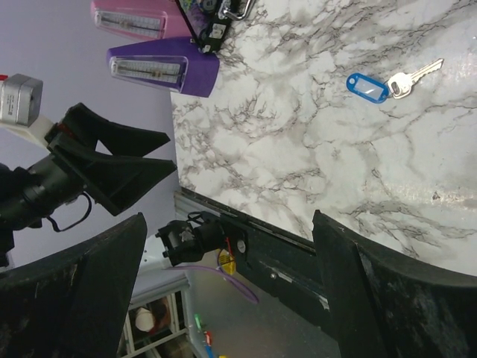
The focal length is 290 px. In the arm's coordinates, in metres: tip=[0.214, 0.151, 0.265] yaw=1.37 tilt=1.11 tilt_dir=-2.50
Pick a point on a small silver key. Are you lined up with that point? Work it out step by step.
Small silver key: at (401, 82)
Where the gripper would land if lowered straight down: (448, 164)
Offset right in the picture ≈ -0.055 m
Offset up in the picture ≈ 0.083 m
Picture right, in the arm's axes = (cos(yaw), sin(yaw)) = (cos(1.37), sin(1.37)) = (0.199, 0.980)
Picture up, in the arm's axes = (-sin(yaw), cos(yaw)) = (-0.980, 0.199)
Move = offset right · picture right + offset up · picture up = -0.055 · (0.199, 0.980) + 0.083 · (-0.980, 0.199) = (-0.092, -0.037) m
Goal = tip + move = (0.214, 0.151) + (-0.092, -0.037) = (0.122, 0.114) m
Length of the move = √((-0.092)² + (-0.037)²) = 0.099 m
Lined up (within 0.02 m)? 0.099 ≥ 0.02, so no
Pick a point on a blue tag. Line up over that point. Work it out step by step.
Blue tag: at (361, 85)
Where the gripper would land if lowered straight down: (448, 164)
Offset right in the picture ≈ -0.093 m
Offset up in the picture ≈ 0.081 m
Picture right, in the arm's axes = (cos(yaw), sin(yaw)) = (cos(1.37), sin(1.37)) = (0.199, 0.980)
Picture up, in the arm's axes = (-sin(yaw), cos(yaw)) = (-0.980, 0.199)
Move = offset right · picture right + offset up · picture up = -0.093 · (0.199, 0.980) + 0.081 · (-0.980, 0.199) = (-0.098, -0.075) m
Goal = tip + move = (0.214, 0.151) + (-0.098, -0.075) = (0.116, 0.076) m
Length of the move = √((-0.098)² + (-0.075)²) = 0.123 m
Lined up already (within 0.02 m)? 0.123 ≥ 0.02, so no
